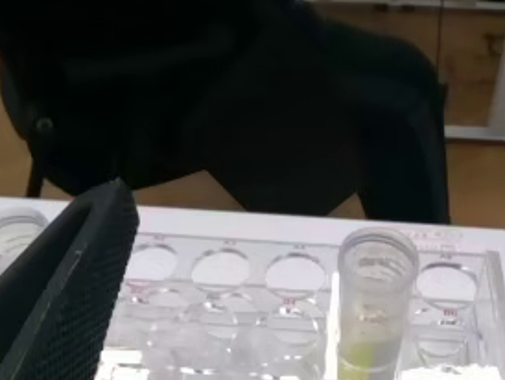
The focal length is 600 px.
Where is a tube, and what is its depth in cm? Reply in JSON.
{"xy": [371, 334], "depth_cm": 23.9}
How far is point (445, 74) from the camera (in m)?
2.03
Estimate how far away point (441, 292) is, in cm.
28.9
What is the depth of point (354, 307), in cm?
23.3
